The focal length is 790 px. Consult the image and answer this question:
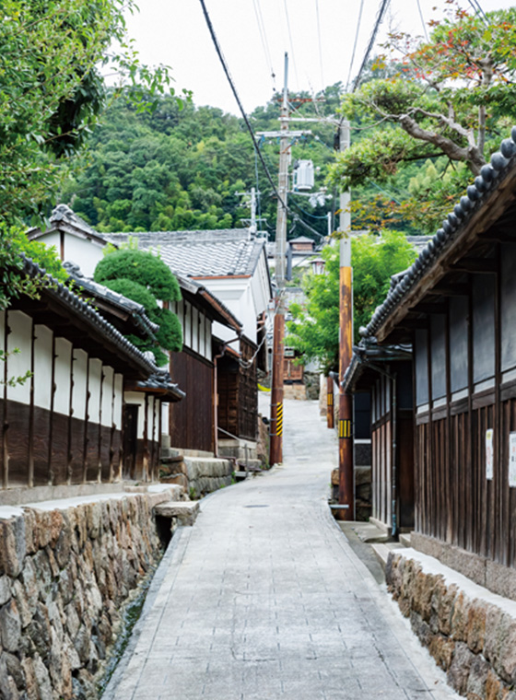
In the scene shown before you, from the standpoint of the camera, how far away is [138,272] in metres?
21.6

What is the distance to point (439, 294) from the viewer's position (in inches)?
352

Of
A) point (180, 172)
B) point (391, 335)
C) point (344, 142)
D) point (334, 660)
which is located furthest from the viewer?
point (180, 172)

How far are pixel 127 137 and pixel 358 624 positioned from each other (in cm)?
5700

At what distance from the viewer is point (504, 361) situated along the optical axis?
7.59 metres

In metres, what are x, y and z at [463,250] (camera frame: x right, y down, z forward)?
(1.85, -0.89, 7.15)

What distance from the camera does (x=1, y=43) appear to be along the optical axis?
250 inches

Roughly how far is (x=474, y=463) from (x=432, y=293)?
6.39 ft

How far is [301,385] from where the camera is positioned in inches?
2591

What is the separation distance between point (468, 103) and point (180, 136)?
5412 centimetres

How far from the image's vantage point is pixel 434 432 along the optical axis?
11156mm

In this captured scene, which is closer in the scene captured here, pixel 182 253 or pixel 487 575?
pixel 487 575

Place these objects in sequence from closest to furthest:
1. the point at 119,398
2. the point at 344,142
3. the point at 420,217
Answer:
the point at 420,217
the point at 119,398
the point at 344,142

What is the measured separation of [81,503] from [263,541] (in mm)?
6169

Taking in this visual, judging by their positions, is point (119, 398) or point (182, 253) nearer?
point (119, 398)

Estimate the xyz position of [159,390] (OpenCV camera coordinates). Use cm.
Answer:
(-247, 101, 1998)

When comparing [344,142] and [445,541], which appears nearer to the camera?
[445,541]

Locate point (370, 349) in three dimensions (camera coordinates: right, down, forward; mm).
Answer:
(2046, -8, 14391)

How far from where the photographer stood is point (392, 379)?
648 inches

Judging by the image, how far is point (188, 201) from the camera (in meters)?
58.6

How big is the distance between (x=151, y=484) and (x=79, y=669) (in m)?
12.6

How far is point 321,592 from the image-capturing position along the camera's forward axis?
491 inches

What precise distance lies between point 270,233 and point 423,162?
16676 mm
